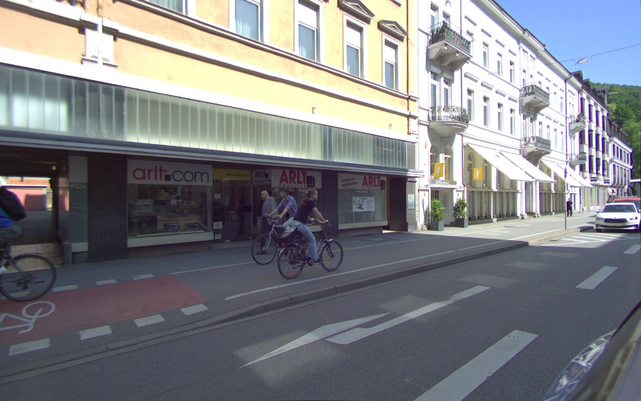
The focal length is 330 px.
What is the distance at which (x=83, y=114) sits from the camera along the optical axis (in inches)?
307

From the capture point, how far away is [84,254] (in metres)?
7.80

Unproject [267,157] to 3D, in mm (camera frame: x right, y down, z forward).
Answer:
(-1452, -1116, 9840)

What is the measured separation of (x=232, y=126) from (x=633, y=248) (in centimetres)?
1349

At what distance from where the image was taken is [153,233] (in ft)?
30.1

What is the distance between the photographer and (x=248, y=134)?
37.8 feet

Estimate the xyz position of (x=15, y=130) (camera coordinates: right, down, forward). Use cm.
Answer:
(-633, -134, 697)

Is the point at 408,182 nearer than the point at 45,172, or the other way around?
the point at 45,172

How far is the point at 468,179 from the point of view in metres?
20.7

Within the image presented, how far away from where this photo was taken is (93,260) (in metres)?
7.87

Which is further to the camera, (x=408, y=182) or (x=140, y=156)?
(x=408, y=182)

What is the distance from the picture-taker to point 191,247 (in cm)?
952

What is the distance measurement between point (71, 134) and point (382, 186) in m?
11.4

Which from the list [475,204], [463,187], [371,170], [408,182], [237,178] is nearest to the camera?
[237,178]

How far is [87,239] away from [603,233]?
68.5 feet

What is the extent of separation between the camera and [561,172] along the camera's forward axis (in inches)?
1134

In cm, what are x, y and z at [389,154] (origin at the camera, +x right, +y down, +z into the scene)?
(334, -187, 1518)

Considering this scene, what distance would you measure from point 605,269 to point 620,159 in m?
65.4

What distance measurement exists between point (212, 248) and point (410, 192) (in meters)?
10.1

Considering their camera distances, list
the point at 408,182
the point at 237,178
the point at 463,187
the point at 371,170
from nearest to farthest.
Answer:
the point at 237,178 → the point at 371,170 → the point at 408,182 → the point at 463,187

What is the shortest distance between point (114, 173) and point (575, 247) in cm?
1415

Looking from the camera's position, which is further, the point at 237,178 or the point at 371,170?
the point at 371,170

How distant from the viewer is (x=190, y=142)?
942cm
